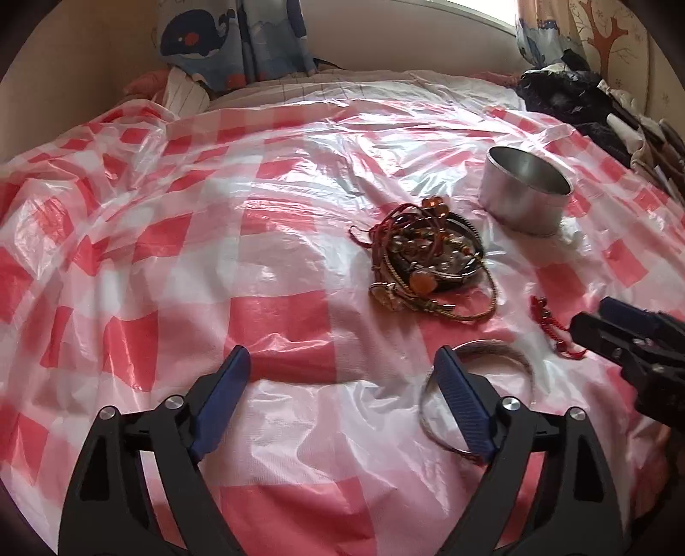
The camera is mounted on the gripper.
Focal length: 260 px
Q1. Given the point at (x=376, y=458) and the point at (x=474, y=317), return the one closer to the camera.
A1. point at (x=376, y=458)

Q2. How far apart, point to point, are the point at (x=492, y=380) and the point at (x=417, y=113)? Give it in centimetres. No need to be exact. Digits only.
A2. 55

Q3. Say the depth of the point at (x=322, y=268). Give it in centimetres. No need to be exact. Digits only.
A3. 17

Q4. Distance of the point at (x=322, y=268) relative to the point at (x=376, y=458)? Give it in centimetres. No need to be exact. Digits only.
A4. 12

